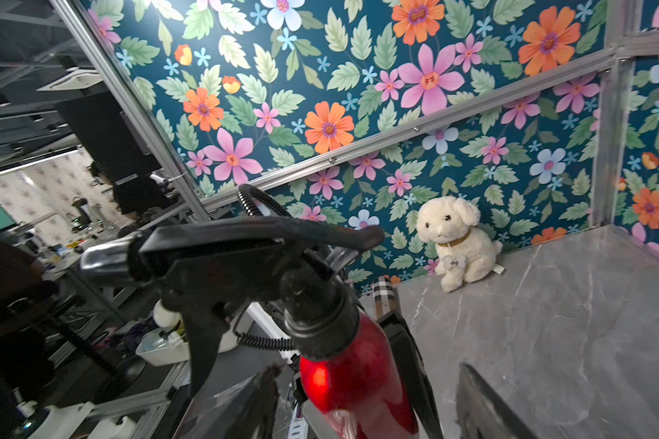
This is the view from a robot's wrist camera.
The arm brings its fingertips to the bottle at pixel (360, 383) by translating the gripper 0.0 in right, 1.0 in down and 0.6 in forward.
